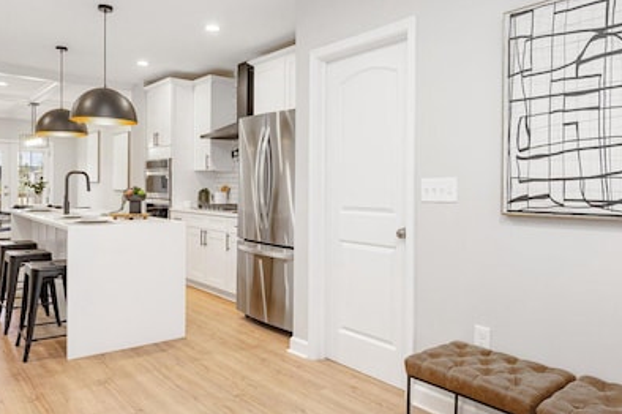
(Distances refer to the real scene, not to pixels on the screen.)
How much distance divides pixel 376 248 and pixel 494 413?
110 cm

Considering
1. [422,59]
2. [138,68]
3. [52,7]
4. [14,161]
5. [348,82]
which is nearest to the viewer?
[422,59]

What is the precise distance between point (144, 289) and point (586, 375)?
2838 mm

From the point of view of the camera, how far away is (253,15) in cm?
420

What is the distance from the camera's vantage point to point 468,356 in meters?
2.29

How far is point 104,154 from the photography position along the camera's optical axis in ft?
26.5

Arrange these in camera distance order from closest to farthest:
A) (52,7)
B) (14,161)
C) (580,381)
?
(580,381) < (52,7) < (14,161)

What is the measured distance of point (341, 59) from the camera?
3.31m

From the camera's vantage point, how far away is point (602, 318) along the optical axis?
2.05 metres

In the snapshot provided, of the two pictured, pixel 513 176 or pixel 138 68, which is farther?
pixel 138 68

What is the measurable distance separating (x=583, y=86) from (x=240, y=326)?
10.5ft

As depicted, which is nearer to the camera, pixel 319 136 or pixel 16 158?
pixel 319 136

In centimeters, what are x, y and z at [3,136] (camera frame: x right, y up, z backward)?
(-626, 143, -1009)

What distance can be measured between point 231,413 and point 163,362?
3.08 feet

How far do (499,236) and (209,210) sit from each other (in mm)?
3757

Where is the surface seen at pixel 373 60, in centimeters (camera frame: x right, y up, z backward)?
(38, 90, -309)

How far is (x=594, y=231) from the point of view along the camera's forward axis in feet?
6.81

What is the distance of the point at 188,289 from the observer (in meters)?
5.80

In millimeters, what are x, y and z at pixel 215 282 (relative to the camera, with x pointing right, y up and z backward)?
(-1026, -798, -5395)

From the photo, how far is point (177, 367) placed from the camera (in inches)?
129

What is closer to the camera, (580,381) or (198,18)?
(580,381)

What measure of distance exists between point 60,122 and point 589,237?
15.4 feet

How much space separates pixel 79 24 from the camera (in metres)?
4.39
